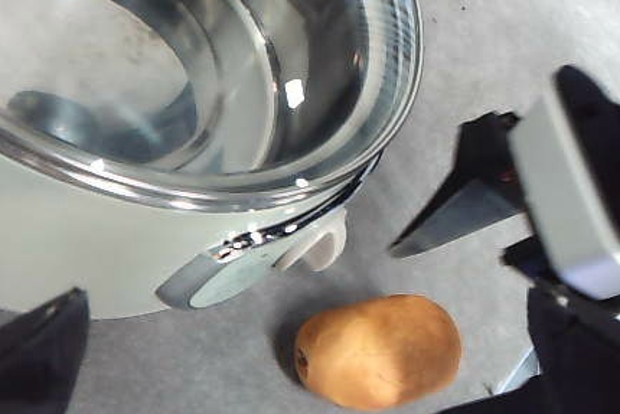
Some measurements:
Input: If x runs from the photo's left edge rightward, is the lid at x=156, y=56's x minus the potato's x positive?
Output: No.
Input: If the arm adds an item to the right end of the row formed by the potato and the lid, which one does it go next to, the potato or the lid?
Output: The potato.
